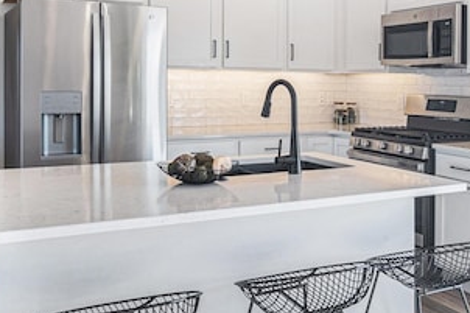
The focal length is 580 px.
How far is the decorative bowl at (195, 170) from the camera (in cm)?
221.7
